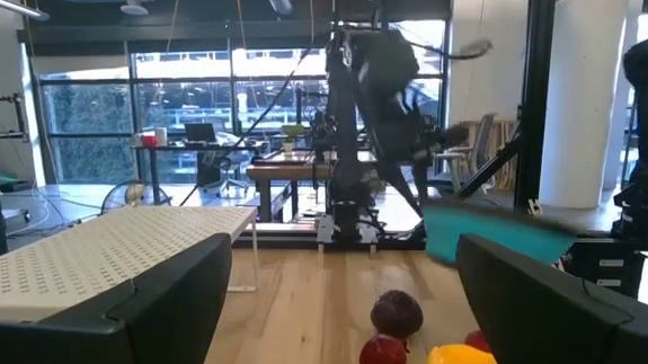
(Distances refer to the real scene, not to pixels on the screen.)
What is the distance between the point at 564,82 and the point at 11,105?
5.65m

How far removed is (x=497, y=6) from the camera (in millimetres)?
3816

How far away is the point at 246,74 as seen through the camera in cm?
440.3

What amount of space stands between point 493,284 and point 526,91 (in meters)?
0.73

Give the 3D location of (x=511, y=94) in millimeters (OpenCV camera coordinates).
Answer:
(1953, -918, 3842)

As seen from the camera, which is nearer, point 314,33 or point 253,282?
point 253,282

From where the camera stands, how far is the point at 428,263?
0.70 metres

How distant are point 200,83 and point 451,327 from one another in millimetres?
4540

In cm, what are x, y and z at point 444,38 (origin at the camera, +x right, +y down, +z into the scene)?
(136.2, -162.0, 416.2)

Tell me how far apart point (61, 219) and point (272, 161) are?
2678mm

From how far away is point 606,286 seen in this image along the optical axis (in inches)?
29.34

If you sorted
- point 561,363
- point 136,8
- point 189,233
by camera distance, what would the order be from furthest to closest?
point 136,8 → point 189,233 → point 561,363

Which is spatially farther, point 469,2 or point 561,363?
point 469,2

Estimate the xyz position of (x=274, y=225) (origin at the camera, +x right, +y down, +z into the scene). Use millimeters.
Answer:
(-123, 108, 897)

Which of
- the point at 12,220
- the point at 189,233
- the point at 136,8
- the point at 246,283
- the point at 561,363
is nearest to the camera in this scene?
the point at 561,363

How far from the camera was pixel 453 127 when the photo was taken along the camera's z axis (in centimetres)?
46.8

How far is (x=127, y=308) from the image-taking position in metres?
0.06

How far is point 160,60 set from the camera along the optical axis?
443.9 centimetres

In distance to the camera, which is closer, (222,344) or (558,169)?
(222,344)

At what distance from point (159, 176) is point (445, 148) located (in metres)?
4.65

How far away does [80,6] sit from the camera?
171.53 inches

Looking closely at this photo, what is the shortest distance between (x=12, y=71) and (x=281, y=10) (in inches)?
128.00

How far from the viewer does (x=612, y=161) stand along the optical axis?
3.79 m
